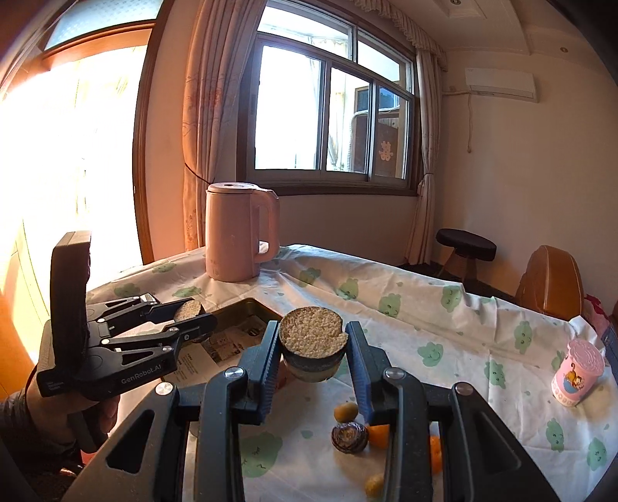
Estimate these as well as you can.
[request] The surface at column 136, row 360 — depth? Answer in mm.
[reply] ~122 mm
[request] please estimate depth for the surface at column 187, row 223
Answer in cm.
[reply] ~100.8 cm
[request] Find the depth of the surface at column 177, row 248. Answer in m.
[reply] ~1.069 m
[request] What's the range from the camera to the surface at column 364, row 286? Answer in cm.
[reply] ~47.1 cm
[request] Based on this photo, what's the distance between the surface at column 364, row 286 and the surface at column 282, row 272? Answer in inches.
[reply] ~7.7 in
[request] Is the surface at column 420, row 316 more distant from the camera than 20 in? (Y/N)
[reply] N
